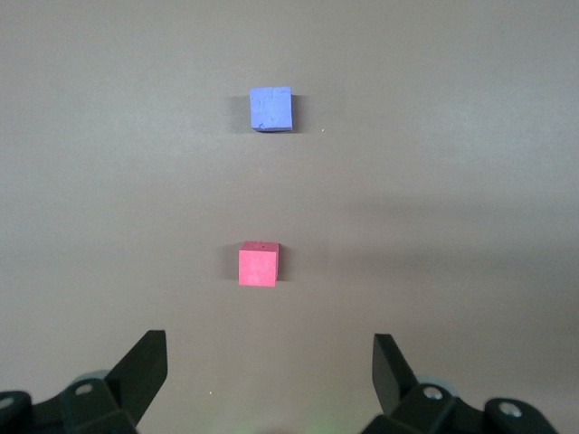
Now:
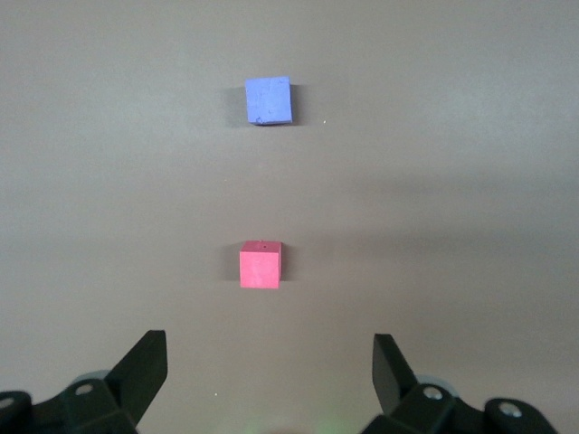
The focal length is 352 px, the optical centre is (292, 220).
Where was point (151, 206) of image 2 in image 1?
[155, 206]
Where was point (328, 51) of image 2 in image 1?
[328, 64]
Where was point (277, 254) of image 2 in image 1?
[275, 253]
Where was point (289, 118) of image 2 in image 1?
[289, 126]
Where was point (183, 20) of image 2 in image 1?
[193, 32]
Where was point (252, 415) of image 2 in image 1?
[246, 415]
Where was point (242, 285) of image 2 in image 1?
[241, 282]
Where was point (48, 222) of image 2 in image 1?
[54, 220]
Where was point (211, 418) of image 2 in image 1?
[205, 417]
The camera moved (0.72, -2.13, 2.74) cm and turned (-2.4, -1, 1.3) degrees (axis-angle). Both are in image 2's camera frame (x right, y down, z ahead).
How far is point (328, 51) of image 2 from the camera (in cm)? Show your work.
Same point in image 1: (328, 64)
Lens distortion: small
With the camera's turn undone = (328, 64) rotated by (2.4, 1, -1.3) degrees = (331, 45)
Shift in y = 45 - 51 = -6 px, too small to triangulate
Depth by eye ~ 52.6 cm
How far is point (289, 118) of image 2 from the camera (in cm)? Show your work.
Same point in image 1: (289, 126)
Lens distortion: small
With the camera's turn undone = (289, 126) rotated by (2.4, 1, -1.3) degrees = (293, 110)
Shift in y = 110 - 118 = -8 px, too small to triangulate
Depth by eye ~ 49.2 cm
